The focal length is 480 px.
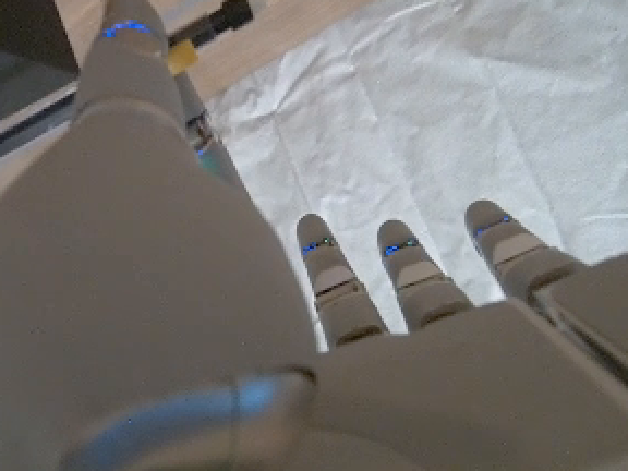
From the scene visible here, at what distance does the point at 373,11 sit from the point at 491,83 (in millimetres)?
143

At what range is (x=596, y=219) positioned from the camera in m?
0.514

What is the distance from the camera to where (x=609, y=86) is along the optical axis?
48.5cm

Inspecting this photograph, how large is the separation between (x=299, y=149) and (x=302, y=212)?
0.242 feet

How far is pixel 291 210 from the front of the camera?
0.626 meters

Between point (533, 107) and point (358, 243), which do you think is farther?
point (358, 243)

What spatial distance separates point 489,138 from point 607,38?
0.400 ft

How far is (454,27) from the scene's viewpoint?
521mm

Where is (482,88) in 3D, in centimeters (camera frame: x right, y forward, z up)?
(16.7, 52.3, 13.9)

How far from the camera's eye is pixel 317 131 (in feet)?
1.949

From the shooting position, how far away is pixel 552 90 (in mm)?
501

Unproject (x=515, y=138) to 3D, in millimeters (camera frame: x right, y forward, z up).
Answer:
(197, 523, 91)

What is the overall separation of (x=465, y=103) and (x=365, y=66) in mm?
115

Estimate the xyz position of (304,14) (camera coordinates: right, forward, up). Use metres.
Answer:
(-0.013, 0.476, 0.202)

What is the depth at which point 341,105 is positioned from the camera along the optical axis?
1.897 ft

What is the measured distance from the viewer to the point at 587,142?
19.72 inches

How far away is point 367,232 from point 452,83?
6.99 inches

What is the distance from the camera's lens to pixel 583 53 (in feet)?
1.595

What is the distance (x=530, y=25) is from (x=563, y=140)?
0.107m
